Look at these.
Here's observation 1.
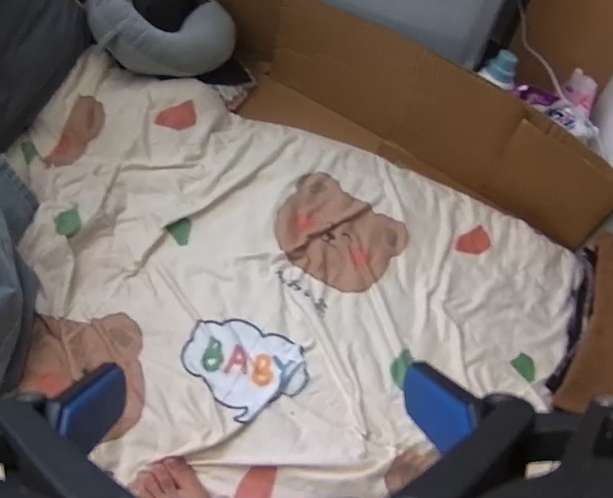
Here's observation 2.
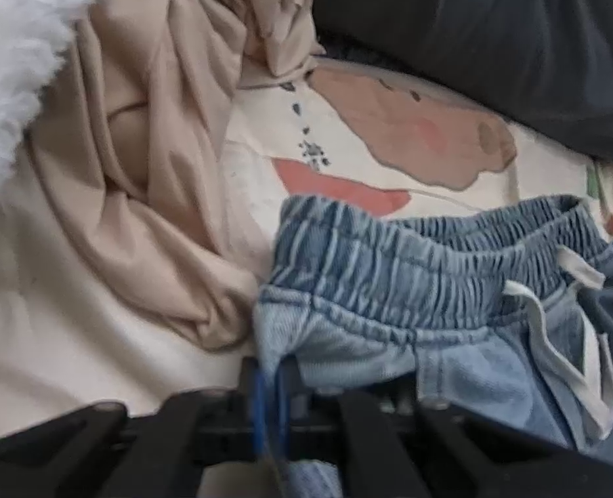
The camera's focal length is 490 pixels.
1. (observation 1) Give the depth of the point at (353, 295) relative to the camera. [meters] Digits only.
0.706
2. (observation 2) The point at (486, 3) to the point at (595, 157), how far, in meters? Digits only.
0.283
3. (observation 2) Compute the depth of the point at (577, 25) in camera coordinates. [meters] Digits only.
0.341
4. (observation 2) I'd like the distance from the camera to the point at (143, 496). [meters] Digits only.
0.059
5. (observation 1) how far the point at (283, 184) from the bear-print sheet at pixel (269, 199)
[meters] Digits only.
0.042
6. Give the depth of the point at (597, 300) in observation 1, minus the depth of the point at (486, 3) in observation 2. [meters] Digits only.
0.331
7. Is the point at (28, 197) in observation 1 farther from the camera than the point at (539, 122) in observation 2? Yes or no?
Yes.
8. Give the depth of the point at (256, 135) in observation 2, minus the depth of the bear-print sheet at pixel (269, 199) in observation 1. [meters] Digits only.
-0.525
